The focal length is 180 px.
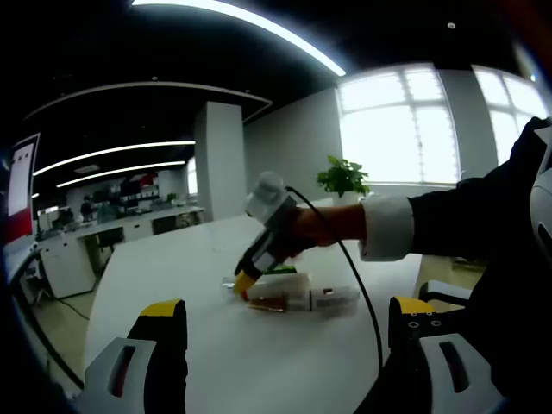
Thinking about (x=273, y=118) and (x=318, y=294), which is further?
(x=273, y=118)

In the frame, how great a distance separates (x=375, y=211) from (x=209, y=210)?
2988mm

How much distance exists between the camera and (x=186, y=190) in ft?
15.939

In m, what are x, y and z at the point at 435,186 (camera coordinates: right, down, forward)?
(1.930, -0.399, 1.744)

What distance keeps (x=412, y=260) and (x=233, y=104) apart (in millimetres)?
3504

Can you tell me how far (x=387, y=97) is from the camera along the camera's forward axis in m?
1.882

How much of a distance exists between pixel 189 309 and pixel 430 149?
2.714 m

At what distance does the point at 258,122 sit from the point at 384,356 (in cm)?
422.8

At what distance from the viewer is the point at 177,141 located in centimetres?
402.1

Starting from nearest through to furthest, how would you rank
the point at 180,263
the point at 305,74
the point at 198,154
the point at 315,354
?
1. the point at 315,354
2. the point at 180,263
3. the point at 305,74
4. the point at 198,154

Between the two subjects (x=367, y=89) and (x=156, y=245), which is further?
(x=367, y=89)

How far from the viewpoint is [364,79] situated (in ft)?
6.586

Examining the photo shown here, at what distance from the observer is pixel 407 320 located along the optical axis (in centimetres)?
6.9

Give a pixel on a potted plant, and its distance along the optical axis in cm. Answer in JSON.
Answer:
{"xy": [342, 176], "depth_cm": 111.3}

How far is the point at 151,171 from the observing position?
417.6 centimetres

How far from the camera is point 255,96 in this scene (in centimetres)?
272.0

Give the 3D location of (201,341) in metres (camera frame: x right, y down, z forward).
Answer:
(-0.124, 0.184, 0.205)

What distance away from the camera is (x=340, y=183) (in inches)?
43.69

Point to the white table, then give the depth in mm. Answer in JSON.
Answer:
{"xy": [172, 267], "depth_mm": 467}
